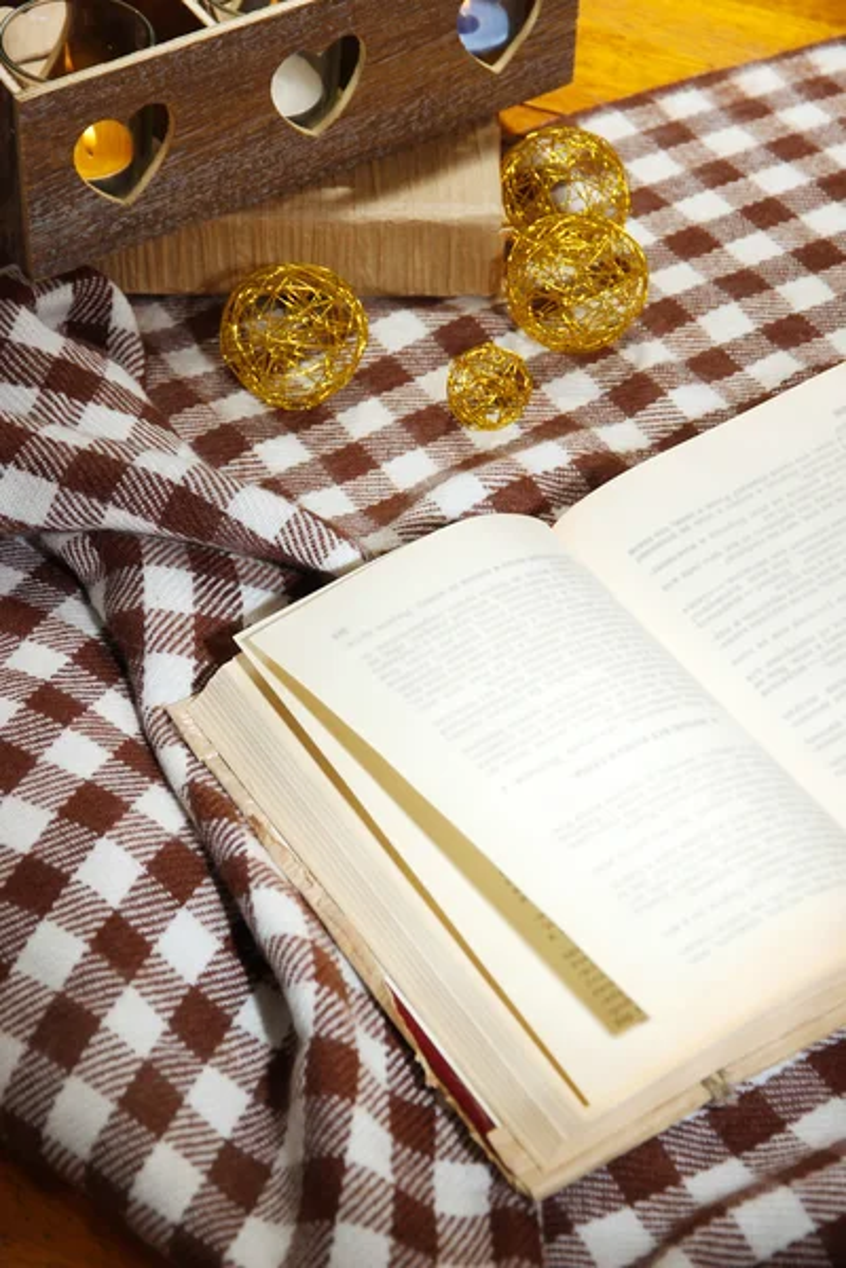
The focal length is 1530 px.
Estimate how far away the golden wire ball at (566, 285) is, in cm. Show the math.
Endpoints: (502, 285), (649, 285)
Actual size ≈ 7.9 cm
Apparent size = 649 - 502 = 147 px
Depth = focal length · actual size / apparent size = 1530 · 7.9 / 147 = 82.2 cm
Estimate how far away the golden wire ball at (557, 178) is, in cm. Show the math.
Endpoints: (501, 178), (627, 178)
Actual size ≈ 7.3 cm
Apparent size = 627 - 501 = 126 px
Depth = focal length · actual size / apparent size = 1530 · 7.3 / 126 = 88.6 cm
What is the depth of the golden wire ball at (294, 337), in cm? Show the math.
Endpoints: (219, 337), (368, 337)
Actual size ≈ 7.8 cm
Apparent size = 368 - 219 = 149 px
Depth = focal length · actual size / apparent size = 1530 · 7.8 / 149 = 80.1 cm
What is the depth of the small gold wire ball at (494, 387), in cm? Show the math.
Endpoints: (489, 342), (489, 432)
Actual size ≈ 4.7 cm
Apparent size = 432 - 342 = 90 px
Depth = focal length · actual size / apparent size = 1530 · 4.7 / 90 = 79.9 cm
